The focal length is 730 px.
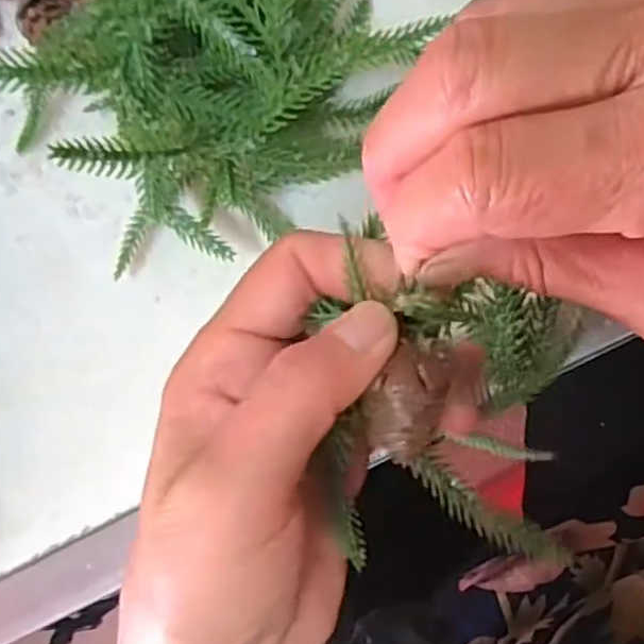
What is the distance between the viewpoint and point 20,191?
0.359 meters

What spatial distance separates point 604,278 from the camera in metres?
0.153

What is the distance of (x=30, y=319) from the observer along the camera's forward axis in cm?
35.5

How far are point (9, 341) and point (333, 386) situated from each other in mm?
237

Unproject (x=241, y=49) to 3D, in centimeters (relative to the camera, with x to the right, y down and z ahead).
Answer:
(-2.5, -9.1, 26.9)

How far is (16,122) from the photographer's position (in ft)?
1.191

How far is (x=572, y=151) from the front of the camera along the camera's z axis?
0.411 ft

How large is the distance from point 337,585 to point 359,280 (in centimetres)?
8.9

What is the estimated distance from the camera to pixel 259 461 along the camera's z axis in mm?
166

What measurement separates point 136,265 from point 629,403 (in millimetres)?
322

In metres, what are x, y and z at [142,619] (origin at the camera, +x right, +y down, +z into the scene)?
(-0.043, 0.073, 0.178)

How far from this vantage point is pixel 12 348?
0.357 metres

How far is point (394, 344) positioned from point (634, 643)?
17.9 cm

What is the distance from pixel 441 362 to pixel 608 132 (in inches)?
2.88

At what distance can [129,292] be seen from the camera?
0.345 m

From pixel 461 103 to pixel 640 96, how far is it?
3.1cm

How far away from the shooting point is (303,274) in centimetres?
19.7

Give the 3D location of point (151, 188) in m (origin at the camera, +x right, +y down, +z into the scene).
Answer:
(-0.061, -0.047, 0.291)
